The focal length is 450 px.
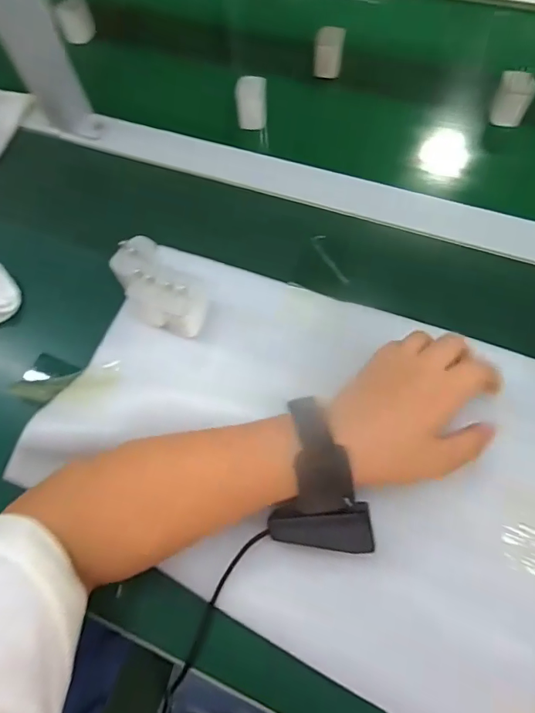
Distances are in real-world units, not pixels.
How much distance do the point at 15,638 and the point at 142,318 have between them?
0.234 metres

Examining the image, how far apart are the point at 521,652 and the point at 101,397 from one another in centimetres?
34.4

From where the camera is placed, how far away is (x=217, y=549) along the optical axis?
349mm

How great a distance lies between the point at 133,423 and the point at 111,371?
5.3 centimetres

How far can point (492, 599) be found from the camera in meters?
0.327

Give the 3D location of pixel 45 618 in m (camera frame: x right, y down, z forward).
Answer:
(-0.119, 0.136, 0.267)

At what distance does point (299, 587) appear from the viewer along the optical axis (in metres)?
0.350

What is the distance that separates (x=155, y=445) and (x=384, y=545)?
6.89 inches

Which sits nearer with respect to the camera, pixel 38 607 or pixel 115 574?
pixel 38 607

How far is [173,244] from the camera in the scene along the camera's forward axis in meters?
0.608

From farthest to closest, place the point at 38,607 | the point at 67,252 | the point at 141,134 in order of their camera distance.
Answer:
the point at 141,134
the point at 67,252
the point at 38,607

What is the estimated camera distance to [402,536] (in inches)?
13.60

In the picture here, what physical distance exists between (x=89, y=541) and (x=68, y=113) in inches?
18.78

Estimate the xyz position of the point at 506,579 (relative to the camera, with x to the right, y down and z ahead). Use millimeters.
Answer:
(156, 141, 330)

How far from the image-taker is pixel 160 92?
54.4 cm

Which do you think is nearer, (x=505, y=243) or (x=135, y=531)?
(x=135, y=531)

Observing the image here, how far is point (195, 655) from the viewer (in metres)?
0.344

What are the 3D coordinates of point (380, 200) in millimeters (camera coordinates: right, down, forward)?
(172, -242, 662)

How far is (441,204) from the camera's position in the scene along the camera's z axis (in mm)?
635

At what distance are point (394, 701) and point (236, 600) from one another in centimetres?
11.3

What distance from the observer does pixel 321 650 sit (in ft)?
1.109

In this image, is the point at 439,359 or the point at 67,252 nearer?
the point at 439,359

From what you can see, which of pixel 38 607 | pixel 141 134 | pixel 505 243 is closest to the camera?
pixel 38 607
